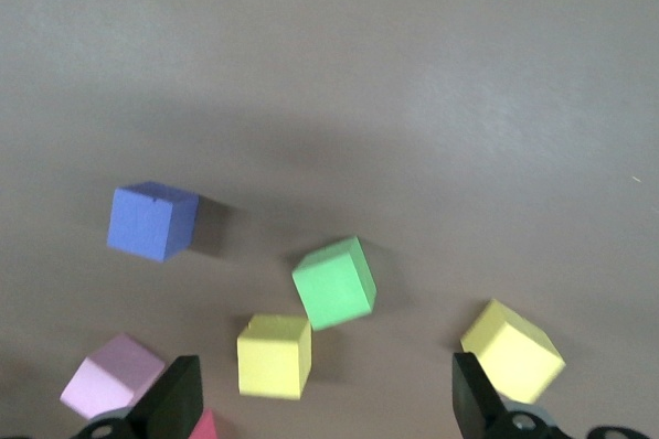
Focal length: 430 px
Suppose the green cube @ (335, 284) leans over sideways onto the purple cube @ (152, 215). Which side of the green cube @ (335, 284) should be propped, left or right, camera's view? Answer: Left
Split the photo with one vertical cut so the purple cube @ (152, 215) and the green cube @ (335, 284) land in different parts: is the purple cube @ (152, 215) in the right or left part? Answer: Left
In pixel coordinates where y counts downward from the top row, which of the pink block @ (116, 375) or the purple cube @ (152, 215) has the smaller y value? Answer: The purple cube
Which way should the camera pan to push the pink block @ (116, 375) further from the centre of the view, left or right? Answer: Right
